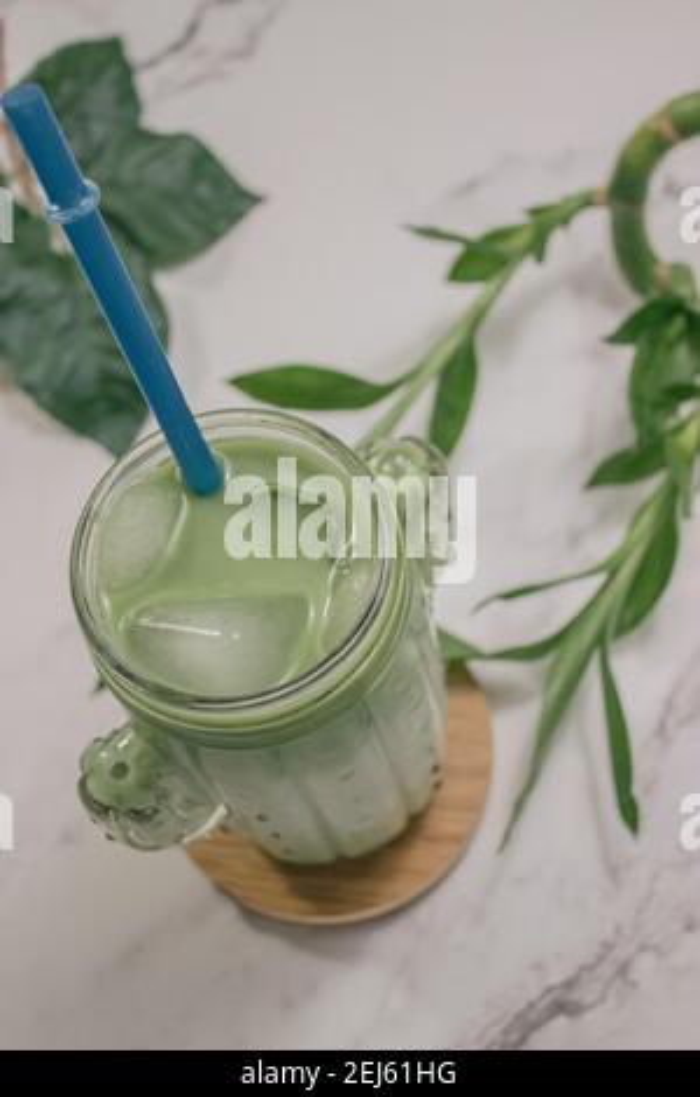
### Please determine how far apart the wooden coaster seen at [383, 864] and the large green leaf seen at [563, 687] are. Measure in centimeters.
7 centimeters

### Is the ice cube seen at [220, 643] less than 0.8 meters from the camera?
yes

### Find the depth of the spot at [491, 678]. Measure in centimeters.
69 centimeters

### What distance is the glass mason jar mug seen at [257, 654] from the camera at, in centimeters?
57 centimeters

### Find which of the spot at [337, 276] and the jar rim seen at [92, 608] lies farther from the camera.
the spot at [337, 276]

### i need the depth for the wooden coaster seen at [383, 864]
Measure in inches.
26 inches

